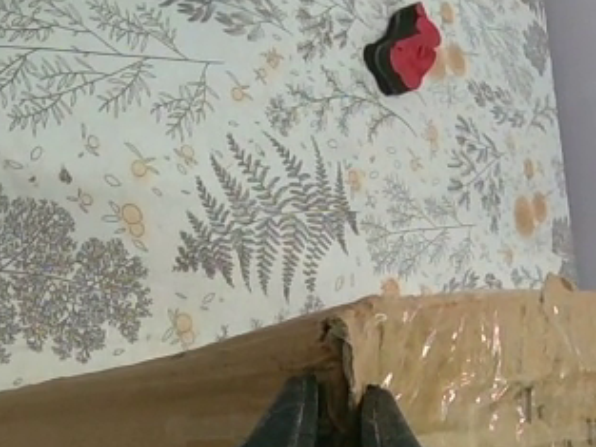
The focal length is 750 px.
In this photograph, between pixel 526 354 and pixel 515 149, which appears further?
pixel 515 149

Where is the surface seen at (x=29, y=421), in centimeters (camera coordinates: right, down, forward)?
(-7.6, 5.6, 21.0)

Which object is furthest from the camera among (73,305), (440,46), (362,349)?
(440,46)

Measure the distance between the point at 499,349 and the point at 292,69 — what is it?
332 millimetres

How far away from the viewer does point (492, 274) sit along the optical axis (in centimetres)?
62.7

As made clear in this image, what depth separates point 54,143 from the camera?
1.136 feet

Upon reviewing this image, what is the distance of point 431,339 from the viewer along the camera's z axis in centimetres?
15.6

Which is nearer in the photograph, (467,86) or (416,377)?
(416,377)

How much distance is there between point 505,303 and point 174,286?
23.0 centimetres

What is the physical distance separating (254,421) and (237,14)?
343mm

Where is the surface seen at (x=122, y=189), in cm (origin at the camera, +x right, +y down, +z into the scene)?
(-8.3, -1.6, 36.9)

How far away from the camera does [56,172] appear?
0.344m

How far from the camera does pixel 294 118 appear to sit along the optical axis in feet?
1.546

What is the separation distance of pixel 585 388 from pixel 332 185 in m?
0.297

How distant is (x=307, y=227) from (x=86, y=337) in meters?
0.167

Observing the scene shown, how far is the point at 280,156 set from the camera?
456mm

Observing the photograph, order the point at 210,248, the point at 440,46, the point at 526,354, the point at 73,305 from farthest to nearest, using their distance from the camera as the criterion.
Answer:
the point at 440,46 → the point at 210,248 → the point at 73,305 → the point at 526,354

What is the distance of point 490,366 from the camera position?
0.171 meters

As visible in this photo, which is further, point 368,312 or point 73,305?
point 73,305

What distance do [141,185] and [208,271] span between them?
0.184 feet

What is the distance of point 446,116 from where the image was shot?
2.011ft

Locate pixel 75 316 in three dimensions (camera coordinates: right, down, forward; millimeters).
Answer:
(-99, 42, 337)

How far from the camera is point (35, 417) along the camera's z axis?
0.208 meters
